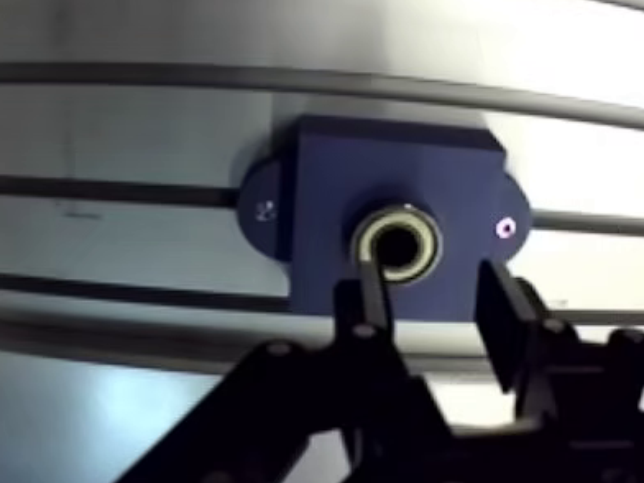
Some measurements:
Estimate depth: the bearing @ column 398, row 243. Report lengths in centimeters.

It's 23.3 centimeters away.

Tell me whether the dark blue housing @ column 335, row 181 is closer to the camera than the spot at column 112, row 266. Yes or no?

Yes.

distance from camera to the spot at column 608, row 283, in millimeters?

That's 275 millimeters.

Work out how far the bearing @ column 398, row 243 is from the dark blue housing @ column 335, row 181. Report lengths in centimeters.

3.4 centimeters or so.

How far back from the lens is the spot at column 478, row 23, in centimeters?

21.9 centimeters.

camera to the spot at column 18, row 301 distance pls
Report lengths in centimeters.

The camera is 27.7 centimeters from the spot at column 18, row 301.

